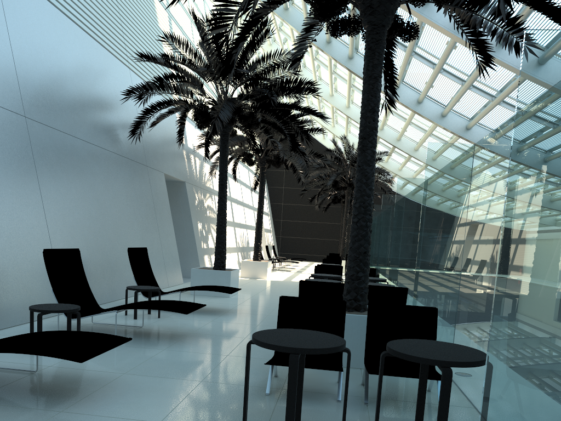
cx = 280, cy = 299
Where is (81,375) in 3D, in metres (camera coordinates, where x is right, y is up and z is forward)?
(-2.00, -0.76, 4.79)

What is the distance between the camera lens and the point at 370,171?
5.92 m

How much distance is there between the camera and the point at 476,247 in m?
4.91

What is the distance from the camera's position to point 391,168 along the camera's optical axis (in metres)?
28.6

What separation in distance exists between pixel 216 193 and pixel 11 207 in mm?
13157

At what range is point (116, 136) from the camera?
1117cm

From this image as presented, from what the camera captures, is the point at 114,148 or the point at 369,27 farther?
the point at 114,148

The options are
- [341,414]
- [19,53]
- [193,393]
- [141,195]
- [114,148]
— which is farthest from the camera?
[141,195]

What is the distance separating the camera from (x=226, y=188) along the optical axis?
12011 mm

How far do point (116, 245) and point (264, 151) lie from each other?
29.3 ft

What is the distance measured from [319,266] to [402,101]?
8.25 meters

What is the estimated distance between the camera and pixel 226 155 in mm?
11869

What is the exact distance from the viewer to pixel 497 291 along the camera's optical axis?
269 cm

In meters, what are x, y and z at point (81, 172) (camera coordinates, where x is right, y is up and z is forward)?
(-3.89, 2.49, 9.35)

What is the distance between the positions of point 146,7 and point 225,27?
468 inches

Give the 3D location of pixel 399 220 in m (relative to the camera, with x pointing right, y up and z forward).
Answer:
(2.04, 1.35, 8.20)

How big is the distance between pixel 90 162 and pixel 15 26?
256 centimetres

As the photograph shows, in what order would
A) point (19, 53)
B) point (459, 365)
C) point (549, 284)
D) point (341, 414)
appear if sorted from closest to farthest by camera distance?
point (549, 284), point (459, 365), point (341, 414), point (19, 53)

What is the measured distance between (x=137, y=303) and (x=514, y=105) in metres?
12.3

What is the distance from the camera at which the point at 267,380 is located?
502 centimetres

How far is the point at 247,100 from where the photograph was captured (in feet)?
41.1

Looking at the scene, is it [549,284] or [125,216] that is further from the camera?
[125,216]

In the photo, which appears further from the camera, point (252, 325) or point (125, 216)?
point (125, 216)
